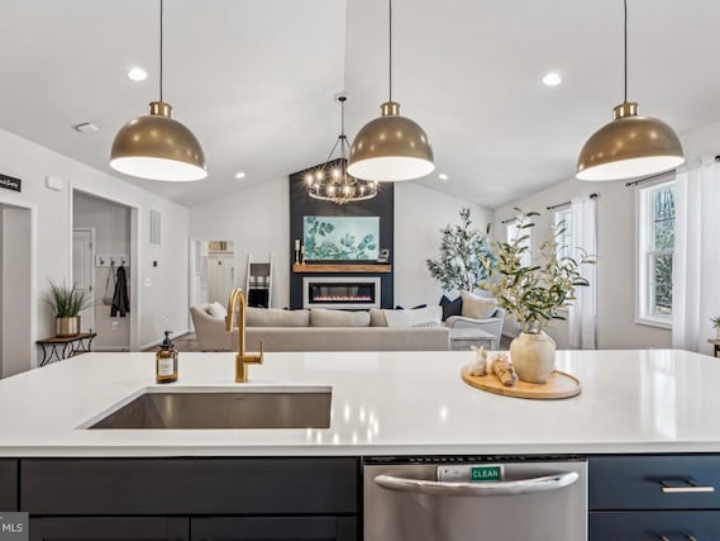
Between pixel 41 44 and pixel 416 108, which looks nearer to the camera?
pixel 41 44

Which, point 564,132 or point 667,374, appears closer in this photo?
point 667,374

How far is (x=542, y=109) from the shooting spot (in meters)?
4.11

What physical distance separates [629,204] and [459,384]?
4473 millimetres

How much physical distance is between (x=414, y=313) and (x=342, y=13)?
2917mm

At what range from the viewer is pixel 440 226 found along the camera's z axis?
8.37 metres

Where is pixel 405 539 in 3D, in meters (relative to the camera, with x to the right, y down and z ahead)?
(0.10, 0.63, 0.92)

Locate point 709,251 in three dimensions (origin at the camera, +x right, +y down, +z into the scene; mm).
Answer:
(3074, -167, 3571)

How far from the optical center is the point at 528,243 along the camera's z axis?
7.48 m

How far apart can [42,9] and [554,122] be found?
4508 mm

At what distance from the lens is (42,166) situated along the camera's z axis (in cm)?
382

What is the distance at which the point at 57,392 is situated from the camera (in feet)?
4.10

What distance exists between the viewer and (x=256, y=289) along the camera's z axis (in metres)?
7.76

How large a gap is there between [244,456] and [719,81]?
4226 mm

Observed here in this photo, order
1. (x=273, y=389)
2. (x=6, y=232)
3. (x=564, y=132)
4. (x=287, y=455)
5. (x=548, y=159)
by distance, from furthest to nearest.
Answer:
(x=548, y=159)
(x=564, y=132)
(x=6, y=232)
(x=273, y=389)
(x=287, y=455)

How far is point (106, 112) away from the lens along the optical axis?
3.53m

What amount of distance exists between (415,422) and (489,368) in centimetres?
54

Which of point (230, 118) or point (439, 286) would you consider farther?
point (439, 286)

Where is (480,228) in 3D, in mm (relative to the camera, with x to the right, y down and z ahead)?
(2520, -880, 8346)

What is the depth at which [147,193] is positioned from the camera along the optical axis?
19.6ft

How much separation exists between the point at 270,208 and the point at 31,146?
4.54m

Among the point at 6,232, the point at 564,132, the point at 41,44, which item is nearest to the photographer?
the point at 41,44

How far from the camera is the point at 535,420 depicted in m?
1.08
